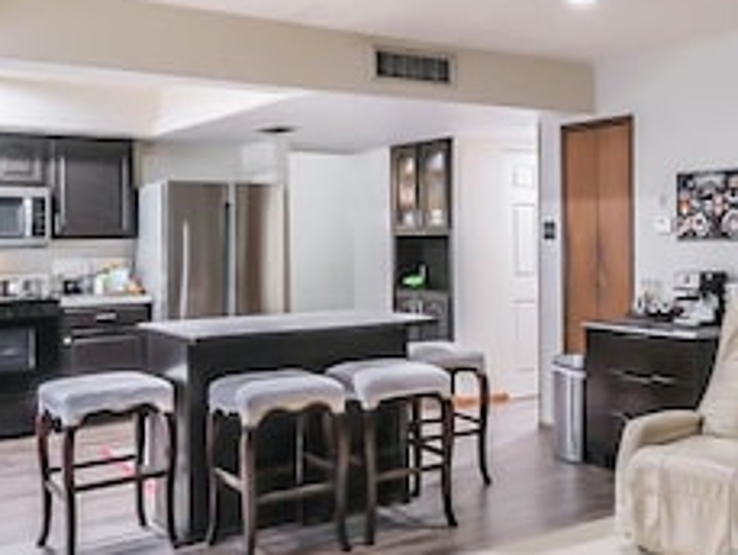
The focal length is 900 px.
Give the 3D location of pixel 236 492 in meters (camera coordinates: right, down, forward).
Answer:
(-0.58, 0.98, 4.35)

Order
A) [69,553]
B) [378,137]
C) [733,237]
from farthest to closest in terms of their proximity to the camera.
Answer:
[378,137], [733,237], [69,553]

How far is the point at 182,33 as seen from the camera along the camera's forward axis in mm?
4374

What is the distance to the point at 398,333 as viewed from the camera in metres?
4.68

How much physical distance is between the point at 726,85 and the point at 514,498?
8.24 feet

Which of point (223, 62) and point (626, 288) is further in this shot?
point (626, 288)

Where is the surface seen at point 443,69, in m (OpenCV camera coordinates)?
(0.45, -1.21, 5.10)

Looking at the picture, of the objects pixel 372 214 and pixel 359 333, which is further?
pixel 372 214

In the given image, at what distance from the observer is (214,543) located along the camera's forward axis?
4169 millimetres

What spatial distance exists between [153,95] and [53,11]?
289 cm

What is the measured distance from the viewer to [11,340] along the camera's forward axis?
21.5ft

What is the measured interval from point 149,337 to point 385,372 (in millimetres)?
1280

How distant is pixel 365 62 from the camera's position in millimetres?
4865

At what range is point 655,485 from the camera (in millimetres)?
3616

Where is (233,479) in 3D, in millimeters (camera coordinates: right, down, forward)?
(-562, 875, 4125)

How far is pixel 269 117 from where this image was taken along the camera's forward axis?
6.18 metres

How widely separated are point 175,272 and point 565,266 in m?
2.99

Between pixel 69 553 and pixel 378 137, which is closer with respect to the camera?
pixel 69 553

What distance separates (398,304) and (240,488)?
14.0ft

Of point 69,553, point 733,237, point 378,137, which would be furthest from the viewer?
point 378,137

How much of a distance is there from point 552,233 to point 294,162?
3.52 metres

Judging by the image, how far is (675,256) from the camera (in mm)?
5086

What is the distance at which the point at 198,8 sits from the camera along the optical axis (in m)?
4.37
